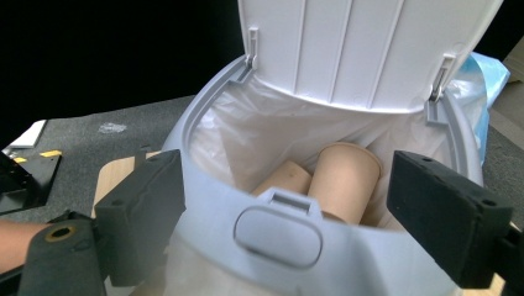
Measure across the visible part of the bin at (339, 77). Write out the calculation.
Actual size ≈ 19.2 cm
Edge pixels: (162, 148), (476, 148)
Size in pixels = 476 − 162 = 314 px
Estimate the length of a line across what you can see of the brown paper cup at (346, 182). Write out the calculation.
Actual size ≈ 6.0 cm
Edge pixels: (314, 173), (373, 190)
Size in pixels = √((373 − 314)² + (190 − 173)²) = 61 px
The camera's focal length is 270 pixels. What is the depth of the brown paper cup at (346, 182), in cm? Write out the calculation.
Depth = focal length × actual size / size in pixels = 270 × 6.0 / 61 = 26.6 cm
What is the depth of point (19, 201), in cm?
122.3
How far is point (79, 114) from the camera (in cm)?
137.0
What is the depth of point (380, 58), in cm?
20.0
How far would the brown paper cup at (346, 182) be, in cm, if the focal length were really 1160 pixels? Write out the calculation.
Depth = focal length × actual size / size in pixels = 1160 × 6.0 / 61 = 114.1 cm
